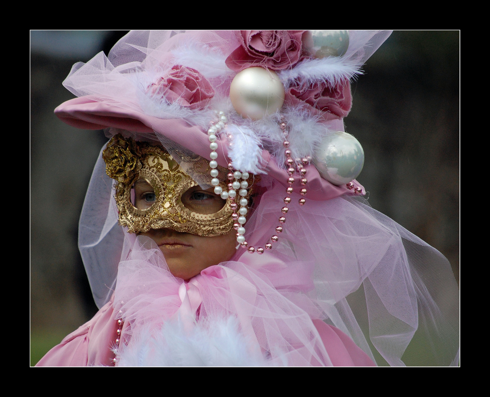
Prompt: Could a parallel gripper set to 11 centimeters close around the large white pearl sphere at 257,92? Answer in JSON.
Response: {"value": true}

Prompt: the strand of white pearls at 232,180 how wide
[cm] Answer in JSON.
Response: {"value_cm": 4.6}

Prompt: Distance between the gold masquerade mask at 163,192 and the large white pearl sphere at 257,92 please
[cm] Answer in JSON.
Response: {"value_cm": 17.3}

